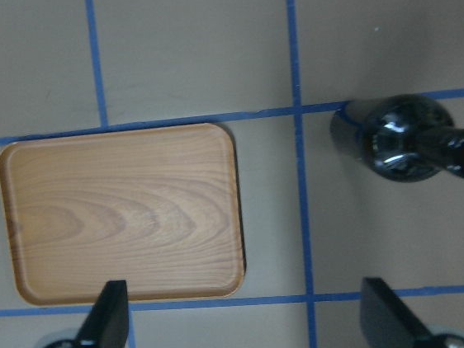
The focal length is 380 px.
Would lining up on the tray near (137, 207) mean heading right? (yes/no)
No.
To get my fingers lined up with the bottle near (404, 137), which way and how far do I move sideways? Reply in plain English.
13.4 centimetres to the right to line up with the bottle near (404, 137).
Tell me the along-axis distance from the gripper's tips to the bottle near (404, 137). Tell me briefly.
The bottle near (404, 137): 13.5 centimetres.
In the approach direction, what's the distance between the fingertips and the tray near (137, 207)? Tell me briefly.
33.0 centimetres or so.
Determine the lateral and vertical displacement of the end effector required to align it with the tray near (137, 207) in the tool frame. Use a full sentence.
The gripper should go 10.9 centimetres to the left and 5.0 centimetres down.
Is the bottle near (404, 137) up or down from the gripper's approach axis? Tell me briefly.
Shift up.
